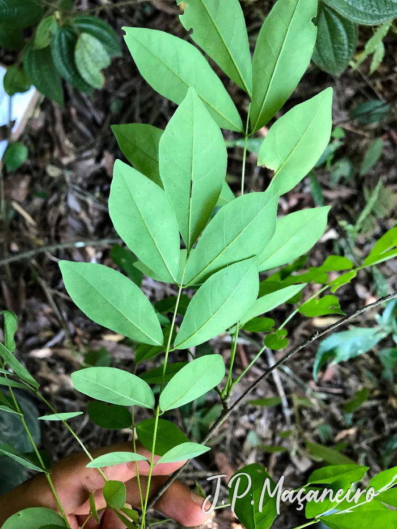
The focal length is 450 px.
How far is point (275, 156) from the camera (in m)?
0.196
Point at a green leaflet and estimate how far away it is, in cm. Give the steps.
Location: (193, 165)
Endpoints: (189, 250), (191, 88)
Apparent size = sqrt((191 - 189)^2 + (250 - 88)^2) = 162 px
Real size: about 6.0 cm
Distance = focal length * real size / apparent size = 450 * 6.0 / 162 = 16.7 cm
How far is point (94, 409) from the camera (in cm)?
24.3
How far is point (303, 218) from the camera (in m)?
0.210
